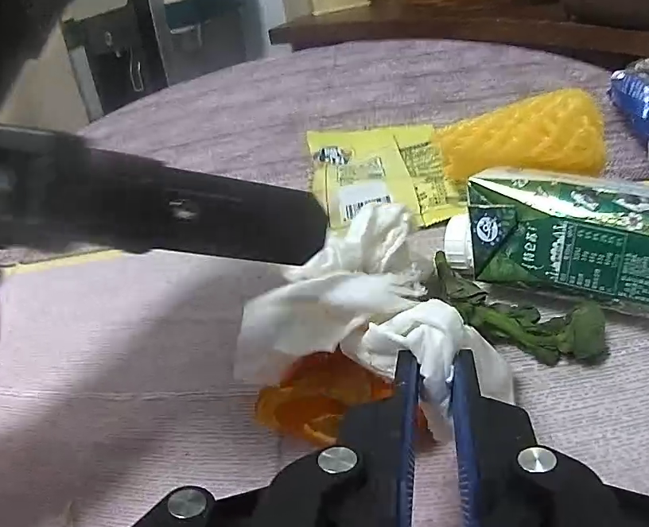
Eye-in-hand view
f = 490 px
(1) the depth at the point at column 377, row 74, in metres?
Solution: That's 0.488 metres.
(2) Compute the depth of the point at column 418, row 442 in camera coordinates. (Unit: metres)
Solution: About 0.160 metres from the camera.
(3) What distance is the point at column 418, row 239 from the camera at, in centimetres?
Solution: 25.0 centimetres or so.
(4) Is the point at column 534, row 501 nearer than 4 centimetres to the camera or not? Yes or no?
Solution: No
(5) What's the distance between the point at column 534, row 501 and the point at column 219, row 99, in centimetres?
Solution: Roughly 54.2 centimetres.
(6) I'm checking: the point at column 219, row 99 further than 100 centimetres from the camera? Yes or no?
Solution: No
